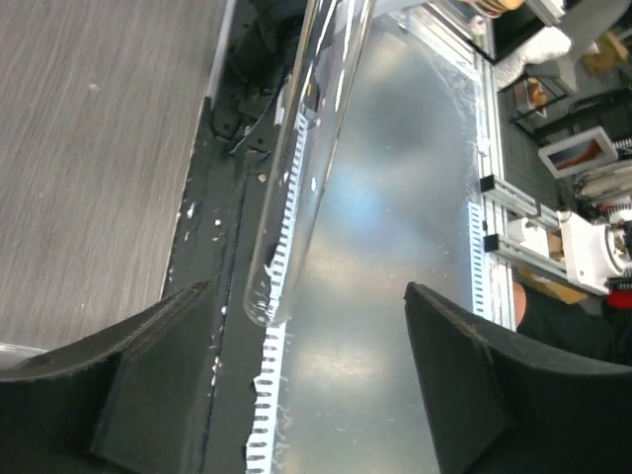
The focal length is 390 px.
Question: between pixel 557,126 and pixel 370,335 which is further from camera
Answer: pixel 557,126

Question: Kindly provide the distance between pixel 178,102 and pixel 348,122. A rough figure will do.
Answer: 24 cm

Question: distance camera pixel 348,122
A rough figure will do.
Answer: 54 cm

Question: How far away from the viewer does pixel 224,226 sit? A rough figure will do.
Answer: 39 cm

Question: Is pixel 409,176 located more distant from the camera compared to pixel 178,102?
Answer: yes

Question: Along the viewing direction, how far away is pixel 268,147? A rough figure will do.
Answer: 44 cm

Question: how far is it pixel 409,176 to pixel 557,126
A rough figure will do.
Answer: 331 cm

